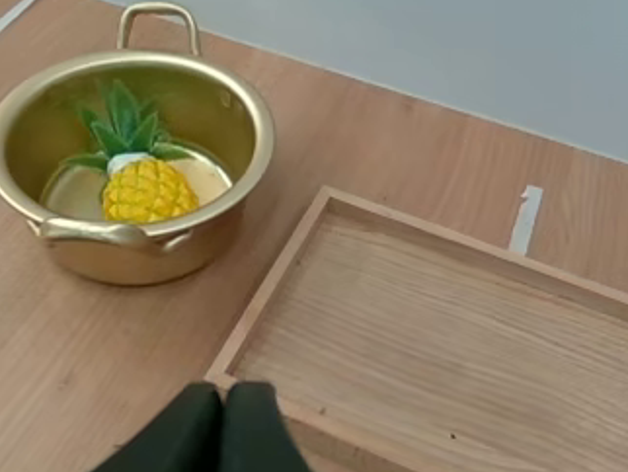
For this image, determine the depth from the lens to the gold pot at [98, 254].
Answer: 41.4 centimeters.
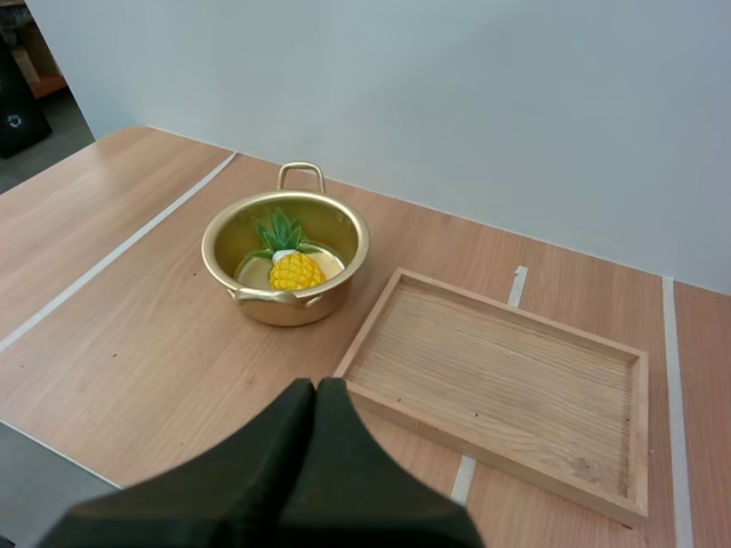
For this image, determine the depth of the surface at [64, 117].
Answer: 212.7 centimeters.
